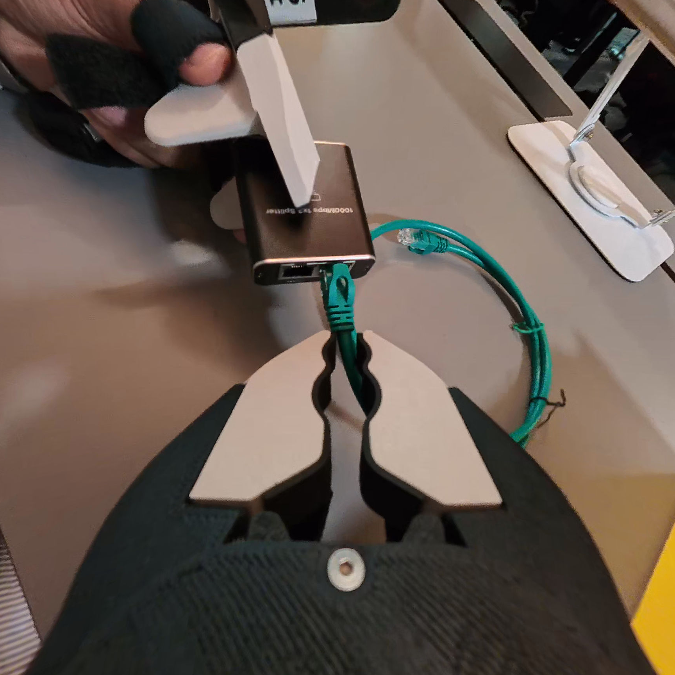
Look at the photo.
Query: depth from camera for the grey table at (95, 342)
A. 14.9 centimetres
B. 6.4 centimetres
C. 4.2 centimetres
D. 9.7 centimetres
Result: A.
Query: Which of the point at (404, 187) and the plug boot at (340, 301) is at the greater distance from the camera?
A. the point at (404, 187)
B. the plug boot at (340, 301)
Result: A.
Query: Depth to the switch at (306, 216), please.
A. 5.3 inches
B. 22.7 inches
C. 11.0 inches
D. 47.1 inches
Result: A.
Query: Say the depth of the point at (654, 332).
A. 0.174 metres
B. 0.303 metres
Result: B.
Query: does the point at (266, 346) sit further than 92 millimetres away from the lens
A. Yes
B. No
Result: A.
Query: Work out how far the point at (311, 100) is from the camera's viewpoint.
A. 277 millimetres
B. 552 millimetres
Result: A.
